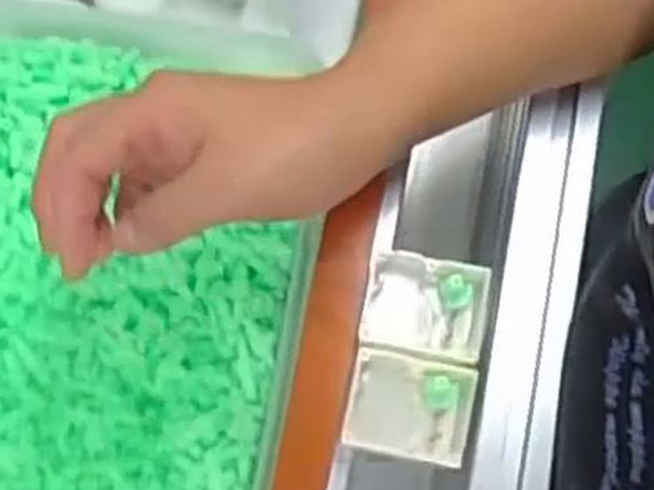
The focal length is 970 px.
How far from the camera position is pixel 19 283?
0.45 meters

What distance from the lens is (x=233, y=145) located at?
31.9 cm

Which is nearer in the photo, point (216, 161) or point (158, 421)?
point (216, 161)

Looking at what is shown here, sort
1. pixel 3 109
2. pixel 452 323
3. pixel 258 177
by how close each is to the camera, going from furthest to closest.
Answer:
pixel 3 109 > pixel 452 323 > pixel 258 177

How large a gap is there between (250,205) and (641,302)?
0.437 feet

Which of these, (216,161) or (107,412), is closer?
(216,161)

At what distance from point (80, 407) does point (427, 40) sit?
22.7 centimetres

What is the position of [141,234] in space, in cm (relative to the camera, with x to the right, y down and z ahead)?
(-6.4, -0.4, 33.5)

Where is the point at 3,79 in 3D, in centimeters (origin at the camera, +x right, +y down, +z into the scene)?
(-15.3, -7.8, 45.7)

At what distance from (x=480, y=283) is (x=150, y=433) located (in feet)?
0.57

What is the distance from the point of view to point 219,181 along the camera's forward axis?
32.1 cm

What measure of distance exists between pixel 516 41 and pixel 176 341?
19.6 cm

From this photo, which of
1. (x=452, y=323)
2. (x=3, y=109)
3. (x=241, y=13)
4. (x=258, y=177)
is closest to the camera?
(x=258, y=177)

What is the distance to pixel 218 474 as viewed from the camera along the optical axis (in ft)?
1.35

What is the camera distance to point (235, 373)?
421 millimetres

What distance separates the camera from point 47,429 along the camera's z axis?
442 mm

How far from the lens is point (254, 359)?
0.42 metres

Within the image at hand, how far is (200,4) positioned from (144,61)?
0.267 ft

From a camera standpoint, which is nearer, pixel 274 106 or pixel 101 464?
pixel 274 106

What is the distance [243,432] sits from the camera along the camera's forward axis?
0.41 m

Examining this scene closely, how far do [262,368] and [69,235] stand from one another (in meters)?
0.12

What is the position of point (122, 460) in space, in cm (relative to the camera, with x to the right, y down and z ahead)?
(-9.3, 9.8, 43.6)

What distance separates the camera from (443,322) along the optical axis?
0.36 metres
